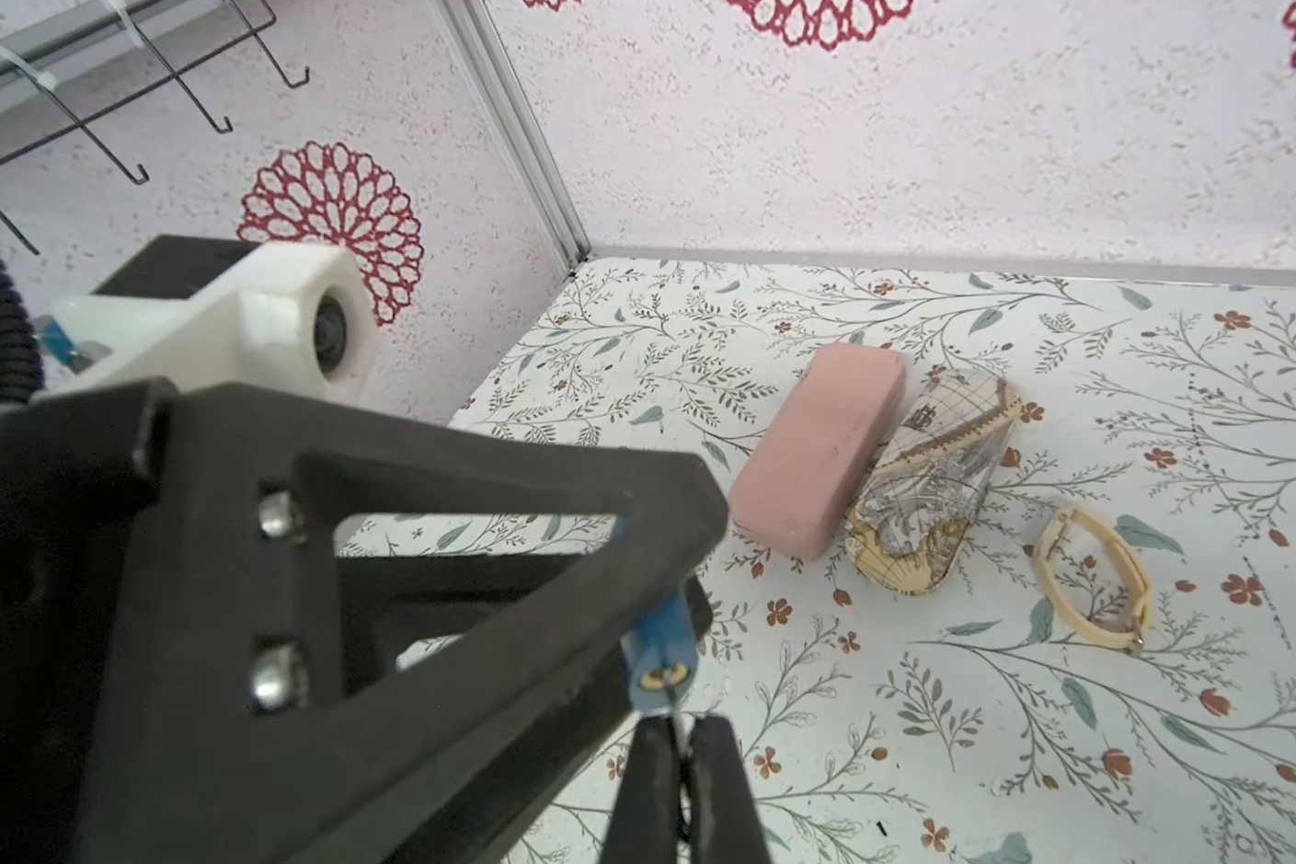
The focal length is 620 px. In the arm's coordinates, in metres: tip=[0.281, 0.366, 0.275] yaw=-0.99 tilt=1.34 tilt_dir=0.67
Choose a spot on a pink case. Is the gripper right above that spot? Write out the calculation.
Pink case: pixel (821, 446)
Where the gripper would land: below the picture
Offset right in the picture: about 0.022 m
Offset up in the picture: about 0.254 m
Picture right, in the arm's axes = (cos(yaw), sin(yaw)) = (cos(-0.99), sin(-0.99)) = (0.549, -0.836)
Picture up, in the arm's axes = (-sin(yaw), cos(yaw)) = (0.836, 0.549)
Move = offset right * picture right + offset up * picture up = 0.022 * (0.549, -0.836) + 0.254 * (0.836, 0.549) = (0.224, 0.121) m
Target = tip + move = (0.281, 0.366) + (0.224, 0.121) = (0.505, 0.487) m
Distance to move = sqrt(0.224^2 + 0.121^2) = 0.255 m
Lined up (within 0.02 m)? 0.255 >= 0.02, so no
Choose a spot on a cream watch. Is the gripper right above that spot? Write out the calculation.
Cream watch: pixel (1095, 575)
Where the gripper would land: below the picture
Offset right in the picture: about 0.148 m
Offset up in the picture: about 0.156 m
Picture right, in the arm's axes = (cos(yaw), sin(yaw)) = (cos(-0.99), sin(-0.99)) = (0.549, -0.836)
Picture up, in the arm's axes = (-sin(yaw), cos(yaw)) = (0.836, 0.549)
Move = offset right * picture right + offset up * picture up = 0.148 * (0.549, -0.836) + 0.156 * (0.836, 0.549) = (0.212, -0.038) m
Target = tip + move = (0.281, 0.366) + (0.212, -0.038) = (0.493, 0.328) m
Distance to move = sqrt(0.212^2 + (-0.038)^2) = 0.215 m
Lined up (within 0.02 m)? 0.215 >= 0.02, so no
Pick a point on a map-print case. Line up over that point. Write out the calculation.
Map-print case: pixel (927, 486)
Where the gripper would land: below the picture
Offset right in the picture: about 0.076 m
Offset up in the picture: about 0.204 m
Picture right, in the arm's axes = (cos(yaw), sin(yaw)) = (cos(-0.99), sin(-0.99)) = (0.549, -0.836)
Picture up, in the arm's axes = (-sin(yaw), cos(yaw)) = (0.836, 0.549)
Move = offset right * picture right + offset up * picture up = 0.076 * (0.549, -0.836) + 0.204 * (0.836, 0.549) = (0.212, 0.048) m
Target = tip + move = (0.281, 0.366) + (0.212, 0.048) = (0.493, 0.414) m
Distance to move = sqrt(0.212^2 + 0.048^2) = 0.217 m
Already lined up (within 0.02 m)? 0.217 >= 0.02, so no
